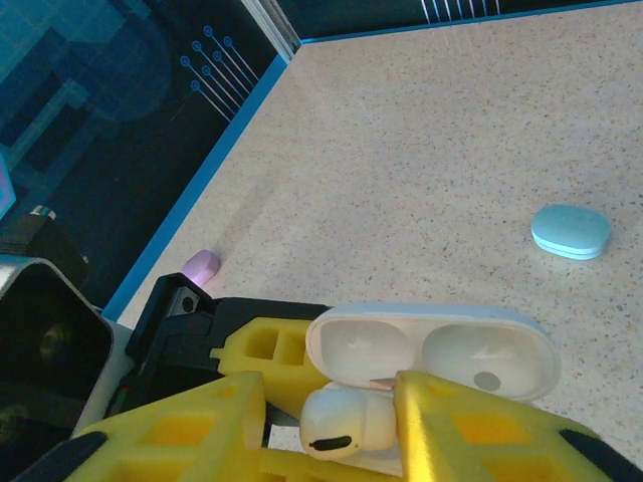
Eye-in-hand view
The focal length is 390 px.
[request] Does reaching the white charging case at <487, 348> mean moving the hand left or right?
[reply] Hmm, right.
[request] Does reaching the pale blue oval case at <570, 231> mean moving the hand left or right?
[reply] Hmm, right.
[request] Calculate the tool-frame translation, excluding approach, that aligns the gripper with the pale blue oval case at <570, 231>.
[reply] Go 0.205m right and 0.062m down.
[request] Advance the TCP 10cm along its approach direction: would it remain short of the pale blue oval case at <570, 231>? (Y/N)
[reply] Y
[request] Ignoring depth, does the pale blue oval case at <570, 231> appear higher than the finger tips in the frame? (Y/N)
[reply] Y.
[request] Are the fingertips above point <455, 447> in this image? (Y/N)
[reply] Y.
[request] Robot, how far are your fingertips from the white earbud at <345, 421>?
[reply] About 0.008m from the white earbud at <345, 421>.
